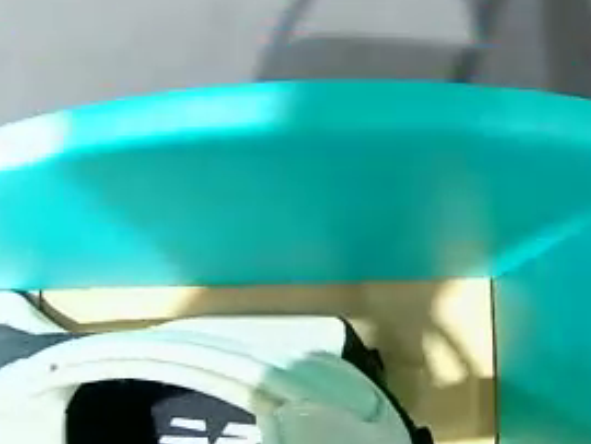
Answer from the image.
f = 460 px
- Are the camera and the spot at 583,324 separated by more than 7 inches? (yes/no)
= No.
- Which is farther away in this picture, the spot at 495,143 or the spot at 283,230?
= spot at 283,230
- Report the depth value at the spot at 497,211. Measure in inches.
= 3.9
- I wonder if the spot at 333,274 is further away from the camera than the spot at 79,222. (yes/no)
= Yes.
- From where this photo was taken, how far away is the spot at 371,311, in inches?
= 7.4
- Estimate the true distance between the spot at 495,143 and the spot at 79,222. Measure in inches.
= 3.6
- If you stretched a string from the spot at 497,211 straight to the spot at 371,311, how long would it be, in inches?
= 3.9
